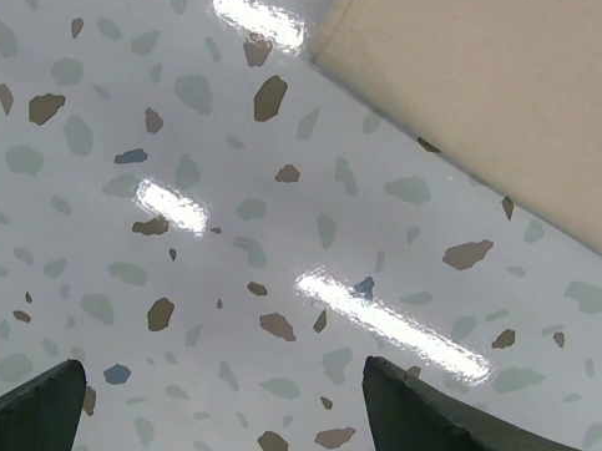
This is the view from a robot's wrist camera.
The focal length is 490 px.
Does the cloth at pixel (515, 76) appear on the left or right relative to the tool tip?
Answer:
right
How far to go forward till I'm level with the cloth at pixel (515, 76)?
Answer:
around 11.8 centimeters
